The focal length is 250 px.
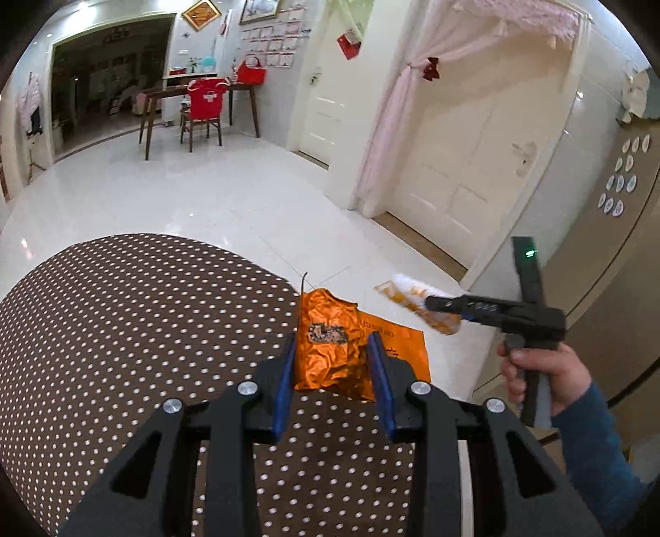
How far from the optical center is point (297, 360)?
10.7 centimetres

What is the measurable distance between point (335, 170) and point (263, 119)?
1.678 metres

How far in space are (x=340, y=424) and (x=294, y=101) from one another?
9.468ft

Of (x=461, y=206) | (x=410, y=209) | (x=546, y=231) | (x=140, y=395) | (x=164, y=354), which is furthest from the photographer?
(x=410, y=209)

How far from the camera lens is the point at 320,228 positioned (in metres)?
1.645

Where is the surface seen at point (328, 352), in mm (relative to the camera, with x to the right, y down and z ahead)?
(-2, 34, 110)

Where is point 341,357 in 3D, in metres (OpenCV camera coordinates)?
(0.004, 0.037, 0.111)

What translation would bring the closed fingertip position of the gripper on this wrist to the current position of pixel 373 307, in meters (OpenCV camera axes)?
(0.207, 0.125, 1.125)

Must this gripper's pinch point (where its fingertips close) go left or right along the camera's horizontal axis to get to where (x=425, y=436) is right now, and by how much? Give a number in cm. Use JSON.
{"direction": "right", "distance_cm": 2.6}

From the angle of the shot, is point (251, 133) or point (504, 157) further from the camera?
point (251, 133)

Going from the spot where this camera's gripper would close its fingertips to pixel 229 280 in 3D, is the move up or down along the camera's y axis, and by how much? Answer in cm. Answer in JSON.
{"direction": "up", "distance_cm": 3.0}

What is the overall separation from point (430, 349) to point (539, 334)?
107.8 cm

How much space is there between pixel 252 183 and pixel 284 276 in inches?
41.99

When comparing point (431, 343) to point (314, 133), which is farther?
point (314, 133)

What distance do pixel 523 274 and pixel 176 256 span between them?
1.168 ft

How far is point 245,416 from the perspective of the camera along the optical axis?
65mm

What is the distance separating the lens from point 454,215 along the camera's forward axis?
163.0 cm

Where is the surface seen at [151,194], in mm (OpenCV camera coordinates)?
(-1390, -627, 1524)

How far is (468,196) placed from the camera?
1.494 metres

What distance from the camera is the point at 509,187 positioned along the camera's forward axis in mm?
1256

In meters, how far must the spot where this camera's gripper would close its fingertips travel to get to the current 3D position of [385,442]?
0.104

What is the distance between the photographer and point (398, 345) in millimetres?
133

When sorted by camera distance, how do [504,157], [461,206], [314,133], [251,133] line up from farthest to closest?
[251,133] > [314,133] > [461,206] > [504,157]

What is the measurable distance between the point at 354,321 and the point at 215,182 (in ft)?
6.795

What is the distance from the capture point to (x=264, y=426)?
6.3 cm

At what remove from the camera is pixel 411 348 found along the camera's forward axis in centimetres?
13.7

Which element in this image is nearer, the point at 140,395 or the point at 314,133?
the point at 140,395
